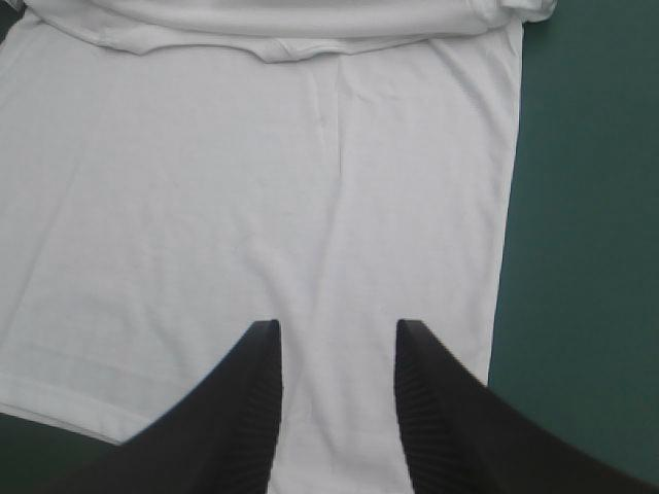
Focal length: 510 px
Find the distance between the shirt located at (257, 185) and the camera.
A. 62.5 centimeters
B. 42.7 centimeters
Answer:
B.
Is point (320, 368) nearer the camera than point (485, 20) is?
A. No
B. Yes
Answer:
B.
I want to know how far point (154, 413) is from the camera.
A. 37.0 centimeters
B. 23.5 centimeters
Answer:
A.
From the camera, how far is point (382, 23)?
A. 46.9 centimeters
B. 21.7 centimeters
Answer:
A.
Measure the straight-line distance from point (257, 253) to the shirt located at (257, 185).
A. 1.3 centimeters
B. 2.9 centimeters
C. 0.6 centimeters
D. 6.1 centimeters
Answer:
D.
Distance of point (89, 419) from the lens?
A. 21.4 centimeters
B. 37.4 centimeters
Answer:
B.
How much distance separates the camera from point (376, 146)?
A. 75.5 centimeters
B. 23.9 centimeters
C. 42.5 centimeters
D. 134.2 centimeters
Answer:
C.
